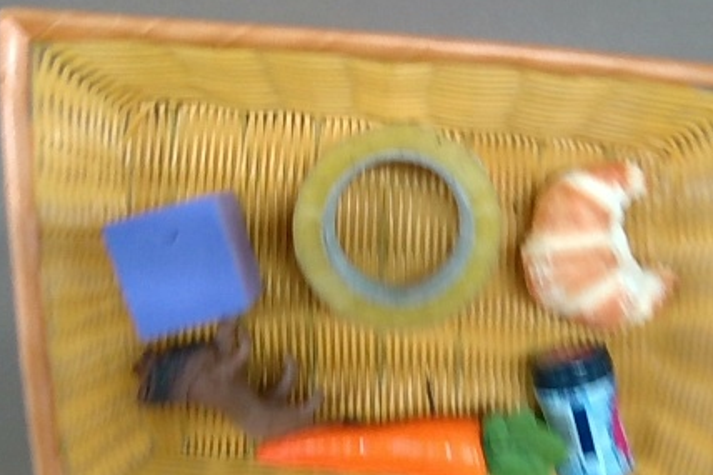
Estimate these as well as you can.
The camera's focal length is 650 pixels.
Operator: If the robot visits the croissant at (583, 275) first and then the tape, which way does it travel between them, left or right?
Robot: Left.
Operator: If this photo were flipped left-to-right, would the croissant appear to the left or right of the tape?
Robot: Left.
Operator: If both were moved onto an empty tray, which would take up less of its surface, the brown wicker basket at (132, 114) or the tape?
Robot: The tape.
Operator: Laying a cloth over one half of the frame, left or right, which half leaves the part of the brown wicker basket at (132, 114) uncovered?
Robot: Right.
